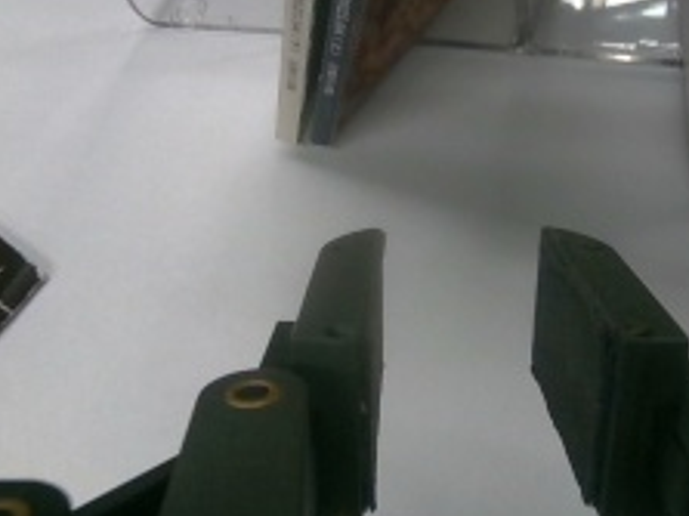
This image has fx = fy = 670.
1. In this picture, how far from the camera is point (100, 88)? Measure in metres. A rough figure will do. Number only.
0.27
2. Is point (313, 390) at less than 0.099 m from the camera?
Yep
3. Determine whether point (254, 66) or point (248, 403) is closer to the camera.
point (248, 403)
4. I need to know: is point (545, 125) over 0.5 m from the camera?
Nope
5. Work out which of point (523, 264) and point (171, 233) is closer to the camera.
point (523, 264)
